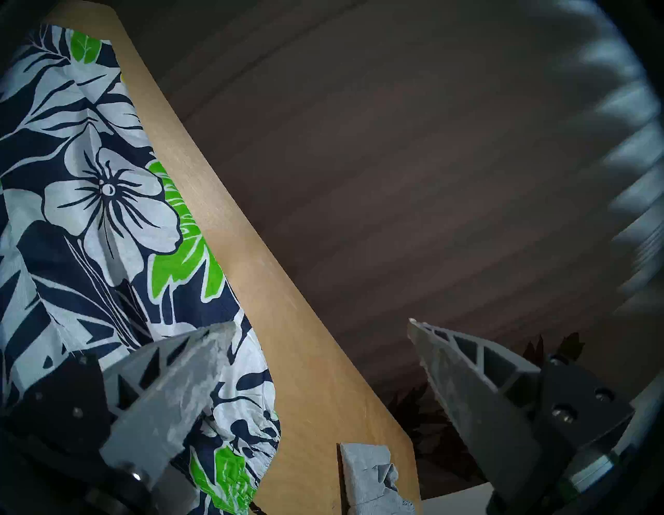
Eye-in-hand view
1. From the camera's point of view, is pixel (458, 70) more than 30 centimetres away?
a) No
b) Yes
b
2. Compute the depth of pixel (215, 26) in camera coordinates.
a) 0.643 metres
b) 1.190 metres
a
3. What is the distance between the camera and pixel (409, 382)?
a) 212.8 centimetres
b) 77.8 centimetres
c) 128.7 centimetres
c
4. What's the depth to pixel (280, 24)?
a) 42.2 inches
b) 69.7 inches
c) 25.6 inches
c
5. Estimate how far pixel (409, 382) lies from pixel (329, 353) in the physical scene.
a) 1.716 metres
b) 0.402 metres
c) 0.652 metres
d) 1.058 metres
d
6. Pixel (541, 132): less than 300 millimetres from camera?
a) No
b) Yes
a
